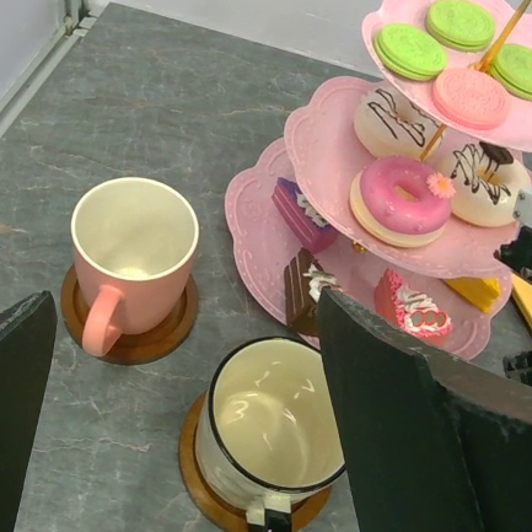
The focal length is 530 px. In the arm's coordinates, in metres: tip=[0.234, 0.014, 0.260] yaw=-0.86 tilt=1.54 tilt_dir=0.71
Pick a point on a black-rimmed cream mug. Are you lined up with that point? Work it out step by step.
Black-rimmed cream mug: at (269, 452)
Spot straight below the gripper: (140, 500)
Offset right in the picture ≈ 0.089 m
Offset up in the picture ≈ 0.031 m
Picture right, in the arm's axes = (cos(yaw), sin(yaw)) = (cos(-0.86), sin(-0.86)) = (0.652, -0.758)
Picture up, in the arm's axes = (-sin(yaw), cos(yaw)) = (0.758, 0.652)
Move = offset right · picture right + offset up · picture up = 0.089 · (0.652, -0.758) + 0.031 · (0.758, 0.652) = (0.082, -0.047) m
New position = tip + move = (0.234, 0.014) + (0.082, -0.047) = (0.316, -0.033) m
Length of the move = √(0.082² + (-0.047)²) = 0.095 m
Lined up (within 0.02 m)? 0.095 ≥ 0.02, so no
